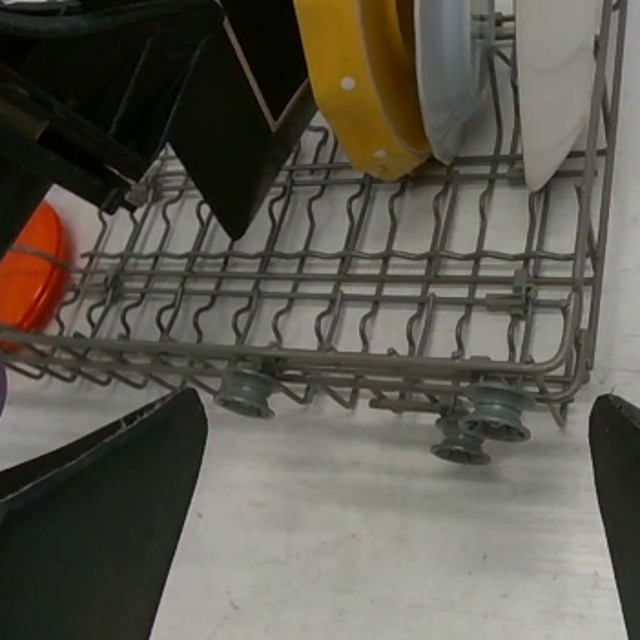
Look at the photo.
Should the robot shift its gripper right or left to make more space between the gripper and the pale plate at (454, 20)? left
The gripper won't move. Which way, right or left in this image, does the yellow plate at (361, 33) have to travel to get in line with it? right
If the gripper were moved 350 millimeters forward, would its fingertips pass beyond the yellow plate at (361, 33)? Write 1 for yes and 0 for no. 1
